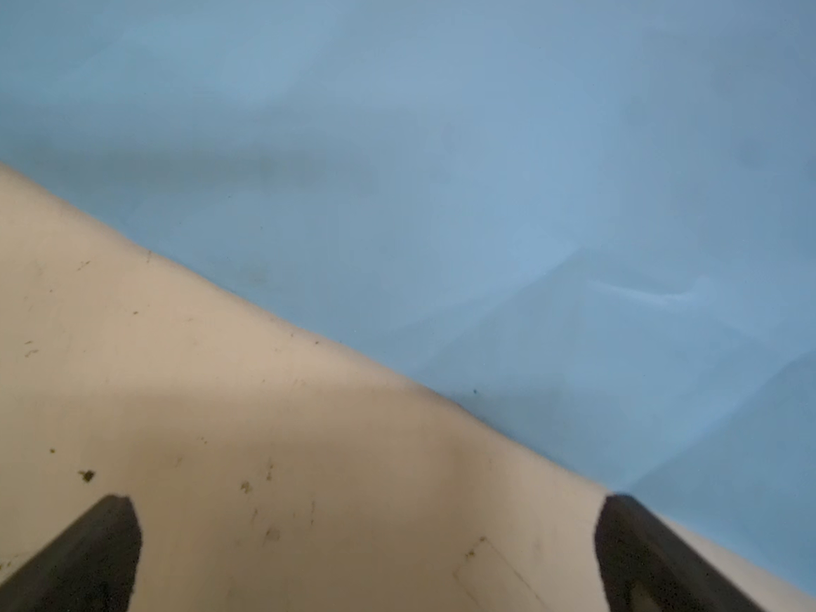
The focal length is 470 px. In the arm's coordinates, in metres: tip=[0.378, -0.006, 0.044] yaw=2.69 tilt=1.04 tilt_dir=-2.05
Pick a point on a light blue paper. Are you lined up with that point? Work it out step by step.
Light blue paper: at (429, 128)
Spot straight below the gripper: (360, 537)
Error right in the image ~ 0.027 m
Error up in the image ~ 0.135 m
Image right, in the arm's axes = (cos(yaw), sin(yaw)) = (cos(2.69), sin(2.69)) = (-0.900, 0.436)
Image up, in the arm's axes = (-sin(yaw), cos(yaw)) = (-0.436, -0.900)
Move = error right * image right + error up * image up = 0.027 * (-0.900, 0.436) + 0.135 * (-0.436, -0.900) = (-0.083, -0.110) m
Target = tip + move = (0.378, -0.006) + (-0.083, -0.110) = (0.295, -0.116) m
Length of the move = sqrt((-0.083)**2 + (-0.110)**2) = 0.138 m
Lined up (within 0.02 m)? 0.138 >= 0.02, so no
